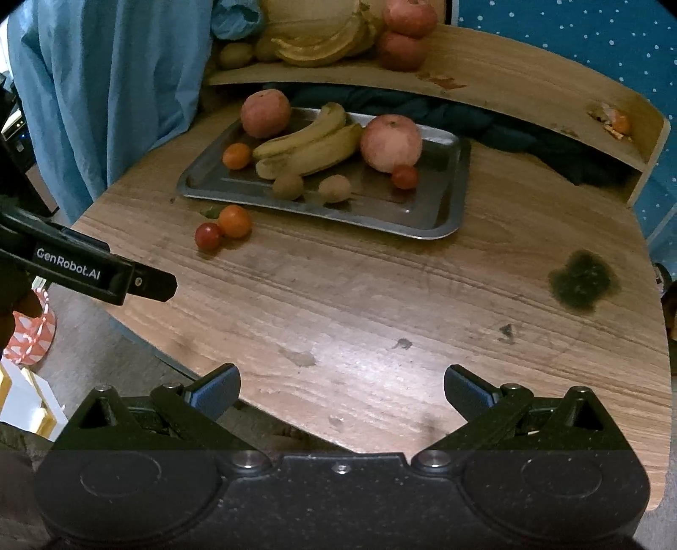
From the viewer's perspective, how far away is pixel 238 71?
399mm

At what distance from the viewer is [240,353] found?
21.0 cm

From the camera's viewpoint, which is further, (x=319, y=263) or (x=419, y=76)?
(x=419, y=76)

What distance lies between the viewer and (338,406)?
186 mm

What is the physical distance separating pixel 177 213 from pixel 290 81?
9.72 inches

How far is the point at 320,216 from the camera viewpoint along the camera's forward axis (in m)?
0.260

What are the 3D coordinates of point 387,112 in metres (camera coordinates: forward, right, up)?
(0.356, 0.058, 0.228)

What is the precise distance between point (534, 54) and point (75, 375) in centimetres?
171.6

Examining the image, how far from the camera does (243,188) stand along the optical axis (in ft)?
1.030

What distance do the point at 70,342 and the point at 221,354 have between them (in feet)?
4.785

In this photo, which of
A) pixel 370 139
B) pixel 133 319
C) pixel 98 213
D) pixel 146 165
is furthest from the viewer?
pixel 146 165

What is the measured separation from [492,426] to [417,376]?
0.415 feet

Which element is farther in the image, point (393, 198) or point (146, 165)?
point (146, 165)

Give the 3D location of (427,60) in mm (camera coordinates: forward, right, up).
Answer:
(346, 120, 323)

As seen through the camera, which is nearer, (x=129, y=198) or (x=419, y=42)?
(x=419, y=42)

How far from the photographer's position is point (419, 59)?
0.320 metres

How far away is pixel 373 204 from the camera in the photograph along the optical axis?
0.285 metres

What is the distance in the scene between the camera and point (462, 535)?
3.6 cm

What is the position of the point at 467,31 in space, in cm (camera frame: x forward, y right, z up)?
(29.7, 17.0, 35.3)

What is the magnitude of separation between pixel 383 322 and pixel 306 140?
21.8 cm

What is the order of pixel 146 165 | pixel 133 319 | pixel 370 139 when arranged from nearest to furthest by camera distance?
pixel 133 319, pixel 370 139, pixel 146 165

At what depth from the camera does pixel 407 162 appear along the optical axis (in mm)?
288

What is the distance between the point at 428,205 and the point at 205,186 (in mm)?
241
